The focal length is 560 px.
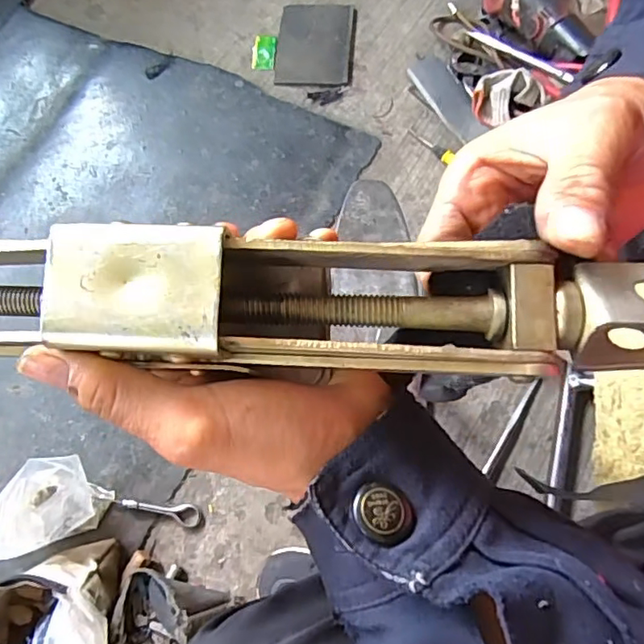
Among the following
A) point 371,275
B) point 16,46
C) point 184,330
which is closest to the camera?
point 184,330

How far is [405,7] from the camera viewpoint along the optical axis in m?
0.83

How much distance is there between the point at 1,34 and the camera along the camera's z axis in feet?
2.52

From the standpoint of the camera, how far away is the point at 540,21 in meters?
0.72

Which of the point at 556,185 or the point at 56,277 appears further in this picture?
the point at 556,185

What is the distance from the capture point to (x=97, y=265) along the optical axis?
0.578 feet

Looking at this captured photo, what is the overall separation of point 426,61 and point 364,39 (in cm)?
10.1

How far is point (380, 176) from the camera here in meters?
0.77

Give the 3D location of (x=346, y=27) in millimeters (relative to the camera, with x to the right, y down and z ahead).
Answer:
(35, -442, 824)

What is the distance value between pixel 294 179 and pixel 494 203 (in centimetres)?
54.6

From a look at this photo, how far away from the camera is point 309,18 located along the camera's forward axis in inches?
32.54

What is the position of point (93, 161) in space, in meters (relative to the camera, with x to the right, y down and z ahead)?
(-0.319, -0.223, 0.736)

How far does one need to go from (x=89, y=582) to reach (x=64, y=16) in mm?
778

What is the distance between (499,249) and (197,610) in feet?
1.61

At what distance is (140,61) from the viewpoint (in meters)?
0.79

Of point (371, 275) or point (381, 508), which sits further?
point (371, 275)

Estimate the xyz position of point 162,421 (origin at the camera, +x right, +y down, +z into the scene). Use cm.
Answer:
(-5.4, 3.3, 18.4)

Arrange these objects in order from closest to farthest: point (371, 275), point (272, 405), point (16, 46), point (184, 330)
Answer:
1. point (184, 330)
2. point (272, 405)
3. point (371, 275)
4. point (16, 46)

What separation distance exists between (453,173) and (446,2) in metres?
0.72

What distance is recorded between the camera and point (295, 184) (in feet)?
2.48

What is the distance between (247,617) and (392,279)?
7.83 inches

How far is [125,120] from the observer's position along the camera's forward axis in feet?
2.49

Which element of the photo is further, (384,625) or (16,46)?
(16,46)
